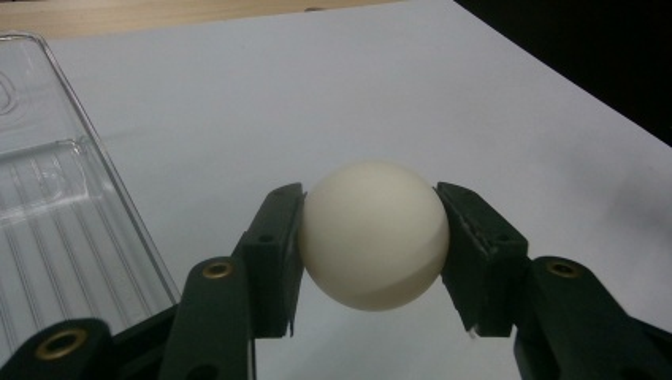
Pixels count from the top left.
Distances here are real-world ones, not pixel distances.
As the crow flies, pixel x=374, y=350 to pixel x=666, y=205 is 14.8 in.
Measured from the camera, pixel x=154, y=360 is 2.4 in away.
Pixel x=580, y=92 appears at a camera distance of 18.9 in.
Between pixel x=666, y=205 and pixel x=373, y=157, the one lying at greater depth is pixel x=666, y=205.
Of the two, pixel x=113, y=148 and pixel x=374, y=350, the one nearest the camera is pixel x=374, y=350.
